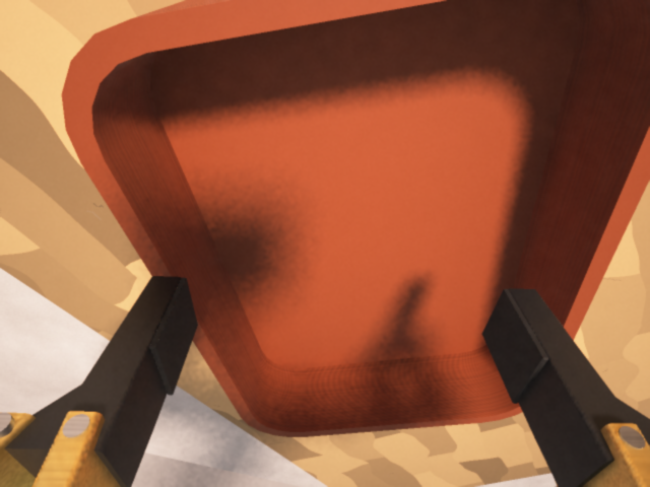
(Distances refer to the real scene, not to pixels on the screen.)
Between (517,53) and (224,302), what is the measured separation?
0.155 metres

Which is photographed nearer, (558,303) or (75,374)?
(558,303)

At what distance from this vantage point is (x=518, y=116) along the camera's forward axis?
0.438 feet

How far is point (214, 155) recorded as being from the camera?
5.57 inches

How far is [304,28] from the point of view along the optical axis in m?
0.115

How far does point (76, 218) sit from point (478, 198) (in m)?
0.180

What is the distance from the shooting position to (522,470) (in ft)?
1.192

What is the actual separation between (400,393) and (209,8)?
0.208 meters

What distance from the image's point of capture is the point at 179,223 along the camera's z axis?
0.448ft

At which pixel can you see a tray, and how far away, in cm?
(368, 186), 15.1 cm

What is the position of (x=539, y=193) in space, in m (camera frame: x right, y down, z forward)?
(0.092, -0.021, 0.153)

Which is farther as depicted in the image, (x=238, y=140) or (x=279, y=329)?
(x=279, y=329)

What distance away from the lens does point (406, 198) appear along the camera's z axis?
155 millimetres

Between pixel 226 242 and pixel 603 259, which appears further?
pixel 226 242

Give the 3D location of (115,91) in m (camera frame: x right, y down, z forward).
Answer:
(-0.058, -0.042, 0.100)

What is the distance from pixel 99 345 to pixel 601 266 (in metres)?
0.267

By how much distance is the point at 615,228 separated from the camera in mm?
116

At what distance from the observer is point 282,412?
0.211 metres
